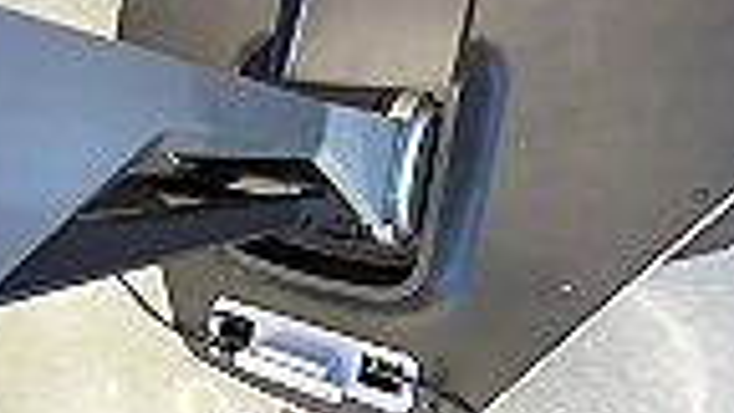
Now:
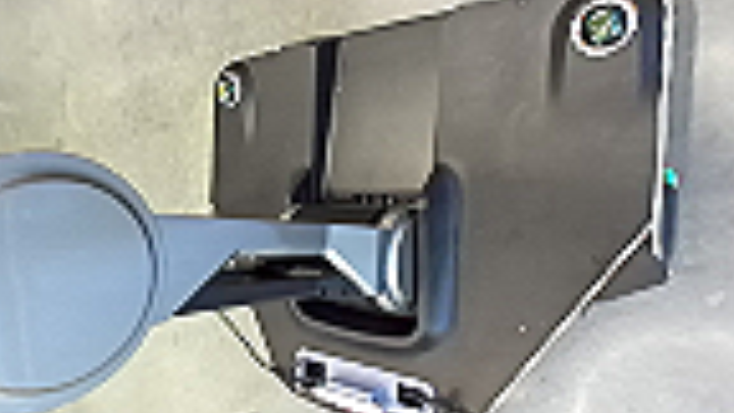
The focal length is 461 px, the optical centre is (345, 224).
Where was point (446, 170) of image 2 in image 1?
[488, 49]
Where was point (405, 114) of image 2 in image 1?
out of view
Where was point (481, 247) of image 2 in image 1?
[524, 167]
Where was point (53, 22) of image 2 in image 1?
out of view
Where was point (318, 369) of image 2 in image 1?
[242, 327]
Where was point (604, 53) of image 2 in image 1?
out of view
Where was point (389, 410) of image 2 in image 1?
[349, 391]
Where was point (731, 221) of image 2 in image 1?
out of view
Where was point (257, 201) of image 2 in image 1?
hidden
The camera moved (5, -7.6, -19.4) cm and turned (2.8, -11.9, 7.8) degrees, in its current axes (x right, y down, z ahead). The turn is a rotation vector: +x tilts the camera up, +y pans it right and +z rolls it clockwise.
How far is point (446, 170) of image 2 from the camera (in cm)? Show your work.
Same point in image 1: (488, 49)
Lens distortion: small
With the camera's turn undone = (488, 49) rotated by (-2.8, 11.9, -7.8) degrees = (571, 35)
Parallax in y = 35 - 170 = -135 px
Pixels from centre = 35 - 224 = -189 px
Depth = (focal length · move down - pixels from centre · move ahead) / parallax = (461 · (-7.6) - (-189) · (-19.4)) / (-135) = (-3503.6 - 3666.6) / (-135) = -7170.2 / (-135) = 53.1 cm
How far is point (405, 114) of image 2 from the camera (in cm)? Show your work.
Same point in image 1: out of view, so can't triangulate
Depth by eye ≈ 62.3 cm
